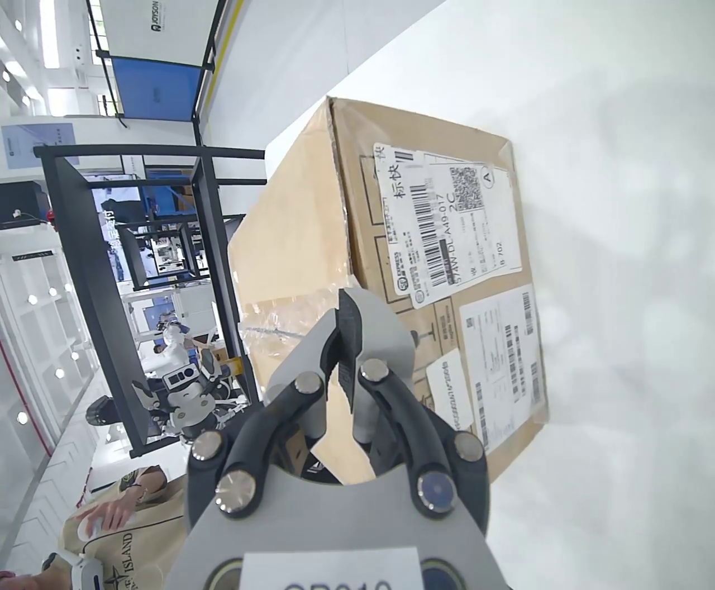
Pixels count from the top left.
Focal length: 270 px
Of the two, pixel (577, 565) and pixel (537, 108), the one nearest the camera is pixel (537, 108).
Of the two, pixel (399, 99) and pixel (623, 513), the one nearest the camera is pixel (623, 513).
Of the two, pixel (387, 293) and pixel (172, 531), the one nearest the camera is pixel (387, 293).
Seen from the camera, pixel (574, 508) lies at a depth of 21.8 cm.
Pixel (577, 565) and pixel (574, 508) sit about 6.7 cm from each other.
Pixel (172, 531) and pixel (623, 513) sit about 105.1 cm from each other.
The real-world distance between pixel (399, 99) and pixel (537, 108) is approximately 15.0 cm.
